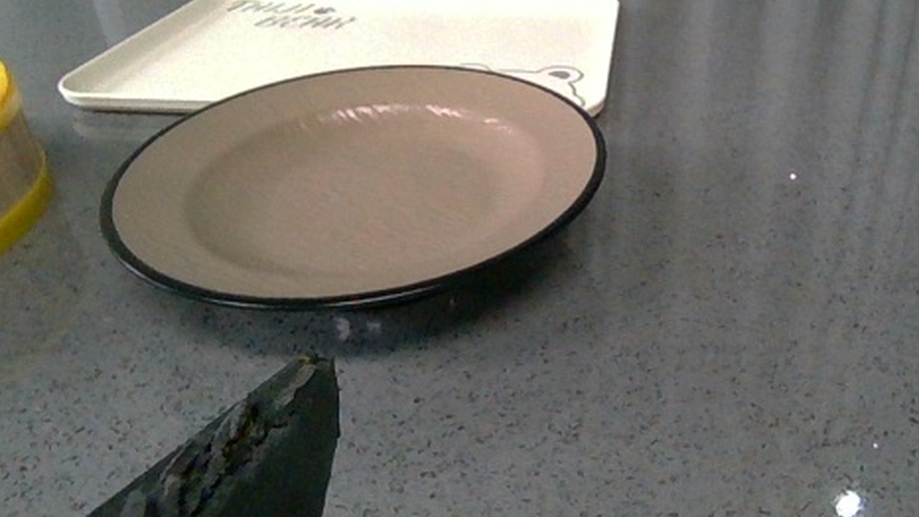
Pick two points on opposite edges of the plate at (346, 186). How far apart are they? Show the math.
Real size ≈ 21.7 cm
Edges: (104, 192), (599, 181)
Size in the image = √((599 − 104)² + (192 − 181)²) = 495 px
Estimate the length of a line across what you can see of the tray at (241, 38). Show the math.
Real size ≈ 38.1 cm
Edges: (115, 46), (612, 49)
Size in the image = √((612 − 115)² + (49 − 46)²) = 497 px
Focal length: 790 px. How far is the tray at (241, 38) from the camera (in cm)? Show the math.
Distance = focal length × real size / size in the image = 790 × 38.1 / 497 = 60.6 cm
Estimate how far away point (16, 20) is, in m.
0.705
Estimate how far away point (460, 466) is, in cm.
27.4
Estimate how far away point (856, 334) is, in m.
0.335
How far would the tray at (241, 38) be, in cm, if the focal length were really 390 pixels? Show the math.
Distance = focal length × real size / size in the image = 390 × 38.1 / 497 = 29.9 cm
